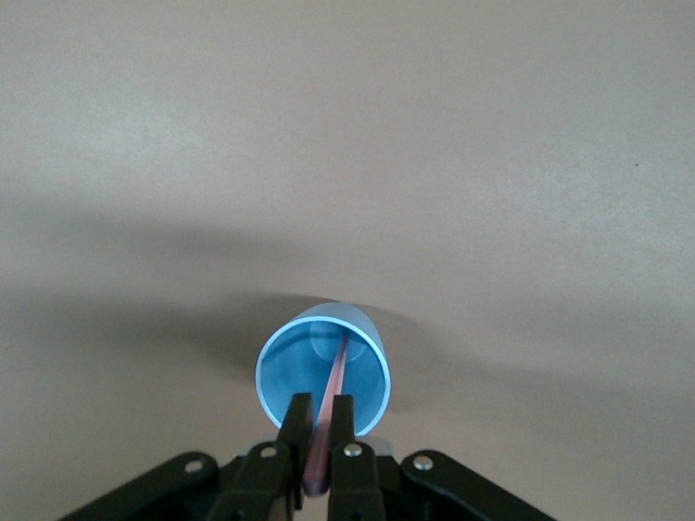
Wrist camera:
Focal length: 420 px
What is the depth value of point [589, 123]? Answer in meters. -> 0.311
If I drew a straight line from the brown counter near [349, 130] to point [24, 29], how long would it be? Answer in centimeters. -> 27.4
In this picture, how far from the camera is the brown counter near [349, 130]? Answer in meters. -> 0.325
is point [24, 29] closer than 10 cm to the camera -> No.
